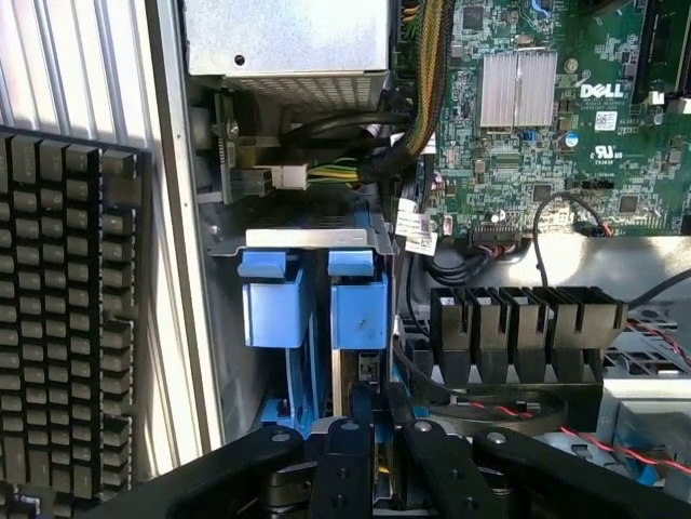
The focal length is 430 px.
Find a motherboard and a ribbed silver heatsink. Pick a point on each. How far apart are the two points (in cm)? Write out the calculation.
Motherboard: pixel (567, 97), depth ≈ 26.7 cm
Ribbed silver heatsink: pixel (519, 80), depth ≈ 25.7 cm
Offset across the image ≈ 3.5 cm
Depth offset = 26.7 − 25.7 = 1.0 cm
Total distance = √(offset across the image² + depth offset²) = √(3.5² + 1.0²) = 3.6 cm
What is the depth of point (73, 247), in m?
0.292
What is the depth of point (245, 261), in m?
0.156
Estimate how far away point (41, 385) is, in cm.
33.3
